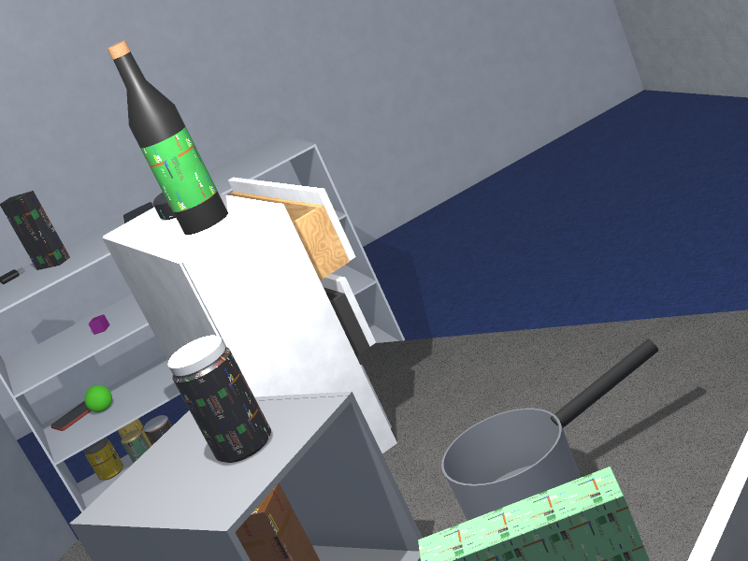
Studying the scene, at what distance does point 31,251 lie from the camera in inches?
107.72

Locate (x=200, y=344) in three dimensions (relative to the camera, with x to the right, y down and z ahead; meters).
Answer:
(-0.212, 0.078, 1.414)

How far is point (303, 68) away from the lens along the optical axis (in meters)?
4.753

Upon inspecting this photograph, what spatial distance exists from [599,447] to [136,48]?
10.929 ft

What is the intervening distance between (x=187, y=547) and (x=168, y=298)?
1.884 feet

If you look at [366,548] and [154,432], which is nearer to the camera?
[366,548]

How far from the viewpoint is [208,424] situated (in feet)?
4.602

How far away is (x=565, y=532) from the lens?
4.045 ft

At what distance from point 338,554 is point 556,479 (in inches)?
13.49

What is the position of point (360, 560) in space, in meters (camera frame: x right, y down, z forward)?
(-0.019, 0.386, 1.592)

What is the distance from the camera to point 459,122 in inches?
199.11

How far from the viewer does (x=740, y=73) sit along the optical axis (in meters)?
4.669

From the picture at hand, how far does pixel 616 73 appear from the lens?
529.9 cm

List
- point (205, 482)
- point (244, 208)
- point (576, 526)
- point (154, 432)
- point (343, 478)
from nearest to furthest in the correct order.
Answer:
point (576, 526), point (205, 482), point (343, 478), point (244, 208), point (154, 432)

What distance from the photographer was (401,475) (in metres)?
1.769

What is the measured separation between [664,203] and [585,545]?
9.865 feet

